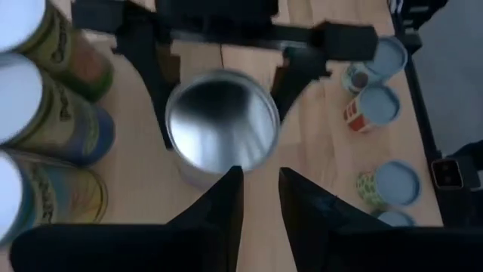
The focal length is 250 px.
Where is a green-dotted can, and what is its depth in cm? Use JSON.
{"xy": [388, 185], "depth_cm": 33.5}
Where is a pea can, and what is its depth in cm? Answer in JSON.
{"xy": [39, 34], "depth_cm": 17.8}
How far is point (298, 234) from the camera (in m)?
0.082
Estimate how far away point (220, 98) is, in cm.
15.8
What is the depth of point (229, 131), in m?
0.168
